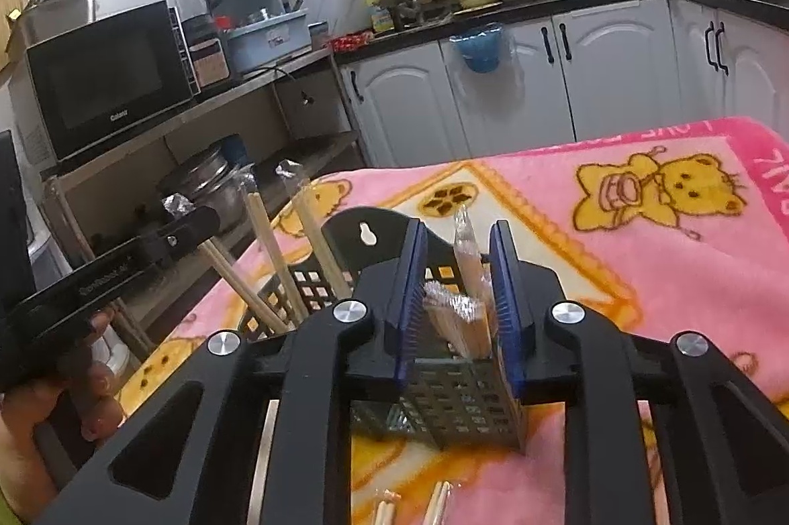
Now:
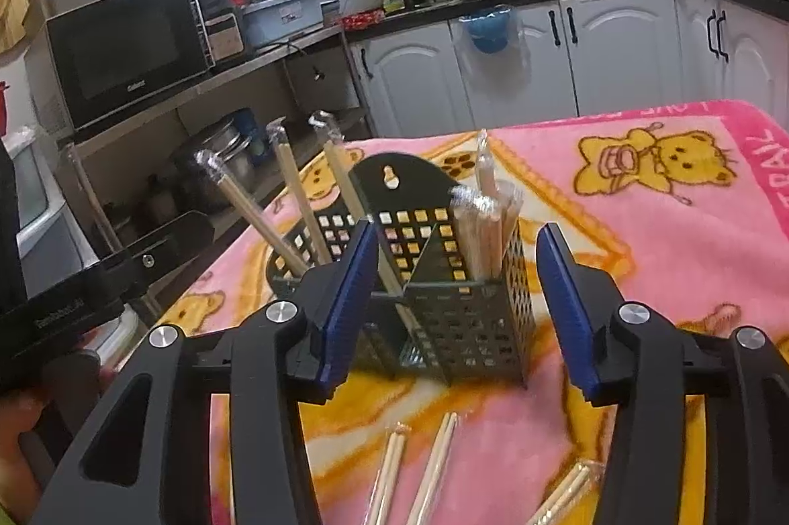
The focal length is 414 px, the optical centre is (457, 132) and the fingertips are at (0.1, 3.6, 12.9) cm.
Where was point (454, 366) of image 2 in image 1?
[446, 432]
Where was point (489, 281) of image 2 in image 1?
[478, 360]
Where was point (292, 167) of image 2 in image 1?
[262, 217]
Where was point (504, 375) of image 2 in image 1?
[500, 441]
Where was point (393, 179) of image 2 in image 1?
[370, 236]
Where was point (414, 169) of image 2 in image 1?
[392, 224]
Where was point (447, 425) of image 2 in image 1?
[440, 493]
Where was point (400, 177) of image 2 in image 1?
[377, 233]
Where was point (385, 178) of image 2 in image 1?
[361, 234]
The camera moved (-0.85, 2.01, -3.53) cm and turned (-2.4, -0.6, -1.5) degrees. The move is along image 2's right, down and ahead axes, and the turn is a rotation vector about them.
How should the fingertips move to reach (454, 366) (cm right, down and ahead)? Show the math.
Same point in image 1: (446, 432)
Lens distortion: too large to triangulate
Depth ≈ 26.2 cm
Right of the camera ≈ -0.2 cm
Down from the camera ≈ 16.8 cm
Offset = (right, down, depth) - fingertips = (-0.2, 16.8, 26.2) - (0.1, 3.6, 12.9) = (-0.3, 13.2, 13.3) cm
Would closing now pinch that exact spot? no
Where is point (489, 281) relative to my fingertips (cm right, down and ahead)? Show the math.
Same point in image 1: (478, 360)
Lens distortion: too large to triangulate
Depth ≈ 21.6 cm
Right of the camera ≈ 1.8 cm
Down from the camera ≈ 8.2 cm
Offset = (right, down, depth) - fingertips = (1.8, 8.2, 21.6) - (0.1, 3.6, 12.9) = (1.7, 4.6, 8.7) cm
Would closing now pinch that exact spot? no
